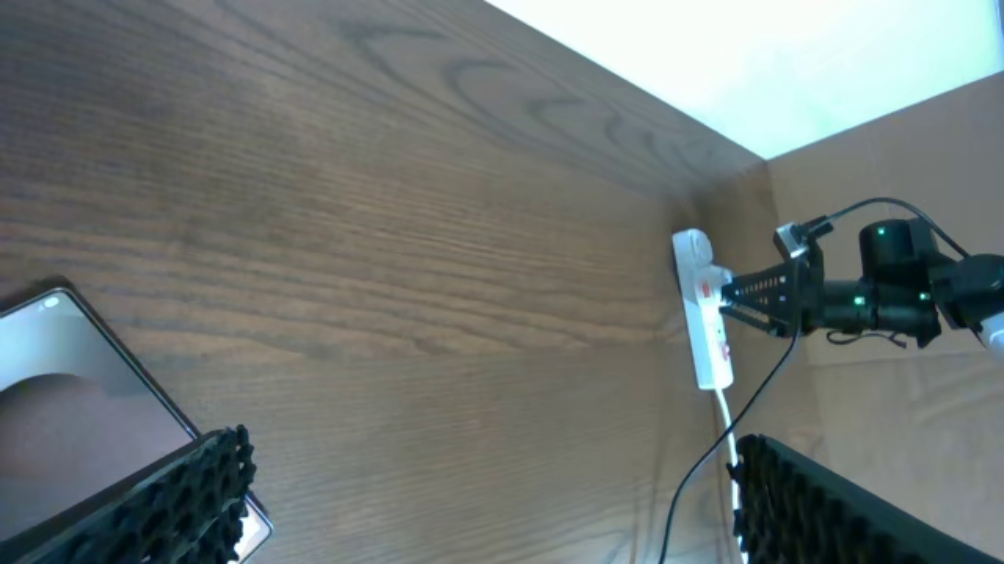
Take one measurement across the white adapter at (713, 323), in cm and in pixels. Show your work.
Real size ≈ 20.2 cm
Edge pixels: (697, 231), (724, 387)
Size in pixels = √((724 - 697)² + (387 - 231)²) = 158 px
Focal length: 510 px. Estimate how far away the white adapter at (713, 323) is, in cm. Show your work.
Distance = focal length × real size / size in pixels = 510 × 20.2 / 158 = 65.2 cm
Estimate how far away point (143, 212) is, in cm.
27.3
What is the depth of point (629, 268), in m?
0.60
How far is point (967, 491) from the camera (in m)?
0.76
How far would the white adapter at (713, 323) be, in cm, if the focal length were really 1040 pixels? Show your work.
Distance = focal length × real size / size in pixels = 1040 × 20.2 / 158 = 133.0 cm
